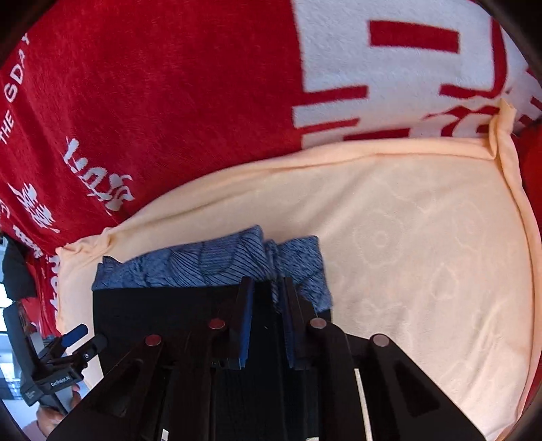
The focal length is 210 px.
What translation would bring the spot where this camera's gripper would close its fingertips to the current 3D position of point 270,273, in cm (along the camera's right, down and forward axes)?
(0.1, -1.2, -0.8)

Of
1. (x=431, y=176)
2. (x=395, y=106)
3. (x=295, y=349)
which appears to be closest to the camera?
(x=295, y=349)

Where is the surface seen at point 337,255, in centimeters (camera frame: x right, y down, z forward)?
(6.0, 2.1, 16.8)

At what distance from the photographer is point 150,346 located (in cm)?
6.1

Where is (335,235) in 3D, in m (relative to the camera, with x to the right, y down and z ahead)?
(0.061, 0.004, 0.175)

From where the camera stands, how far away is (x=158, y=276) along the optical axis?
0.465 ft

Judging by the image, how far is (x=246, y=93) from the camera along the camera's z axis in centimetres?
11.4

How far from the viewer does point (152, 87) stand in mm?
96

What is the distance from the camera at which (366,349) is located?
0.065 metres

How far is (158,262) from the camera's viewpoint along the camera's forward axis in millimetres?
144

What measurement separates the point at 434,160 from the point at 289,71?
7.36 inches

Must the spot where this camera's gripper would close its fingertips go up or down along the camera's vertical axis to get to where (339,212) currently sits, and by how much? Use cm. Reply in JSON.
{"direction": "up", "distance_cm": 5.3}

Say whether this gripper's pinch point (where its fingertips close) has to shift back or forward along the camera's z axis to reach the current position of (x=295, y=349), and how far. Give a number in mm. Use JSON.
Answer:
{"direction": "back", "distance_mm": 62}

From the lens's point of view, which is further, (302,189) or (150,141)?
(302,189)

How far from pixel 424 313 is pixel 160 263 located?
0.707 feet

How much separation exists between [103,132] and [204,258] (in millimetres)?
134

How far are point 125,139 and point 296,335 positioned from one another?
0.582ft

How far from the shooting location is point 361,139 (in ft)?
0.535

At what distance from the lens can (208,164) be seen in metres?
0.175

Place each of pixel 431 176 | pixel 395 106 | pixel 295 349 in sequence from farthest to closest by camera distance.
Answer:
pixel 431 176 > pixel 395 106 > pixel 295 349

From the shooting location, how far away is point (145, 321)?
14.1 cm

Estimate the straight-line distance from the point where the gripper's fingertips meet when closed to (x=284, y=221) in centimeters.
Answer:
8.7

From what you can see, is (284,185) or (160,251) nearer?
(160,251)

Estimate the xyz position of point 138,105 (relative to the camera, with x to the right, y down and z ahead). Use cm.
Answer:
(-8.8, -8.7, 10.4)

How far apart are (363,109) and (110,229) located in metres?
0.354

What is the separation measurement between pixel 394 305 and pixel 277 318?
9.8cm

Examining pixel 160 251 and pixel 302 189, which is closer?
pixel 160 251
